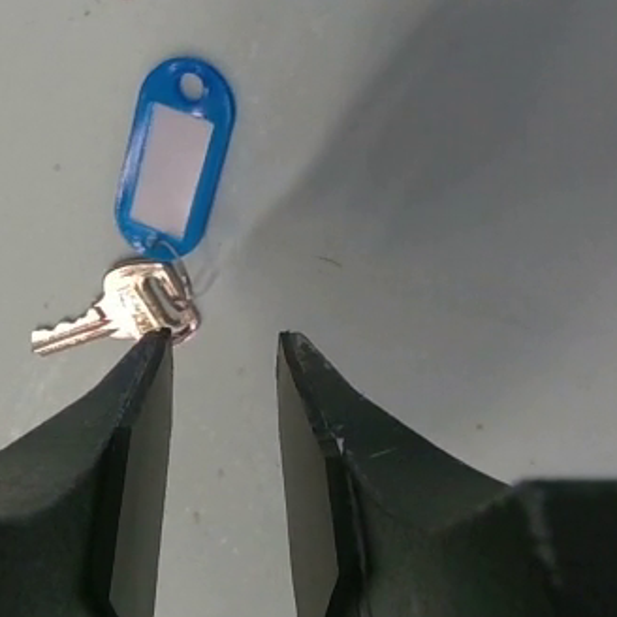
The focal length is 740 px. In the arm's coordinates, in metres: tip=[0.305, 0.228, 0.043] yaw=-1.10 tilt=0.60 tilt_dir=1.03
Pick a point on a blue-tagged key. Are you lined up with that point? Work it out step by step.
Blue-tagged key: at (181, 126)
Where the gripper would land if lowered straight down: (267, 285)
Offset right in the picture ≈ -0.020 m
Offset up in the picture ≈ 0.037 m
Picture right, in the arm's axes = (cos(yaw), sin(yaw)) = (cos(-1.10), sin(-1.10)) = (0.454, -0.891)
Picture up, in the arm's axes = (-sin(yaw), cos(yaw)) = (0.891, 0.454)
Move = offset right × picture right + offset up × picture up = -0.020 × (0.454, -0.891) + 0.037 × (0.891, 0.454) = (0.024, 0.035) m
New position = tip + move = (0.305, 0.228) + (0.024, 0.035) = (0.329, 0.263) m
Length of the move = √(0.024² + 0.035²) = 0.042 m
Lined up (within 0.02 m)? 0.042 ≥ 0.02, so no
